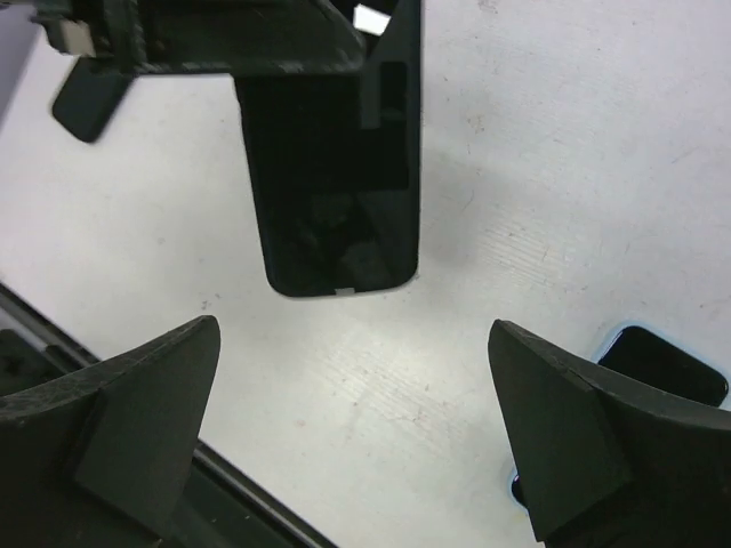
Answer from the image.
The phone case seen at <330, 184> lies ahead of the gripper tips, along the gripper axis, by 7.0 cm.
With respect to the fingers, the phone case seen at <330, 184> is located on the left.
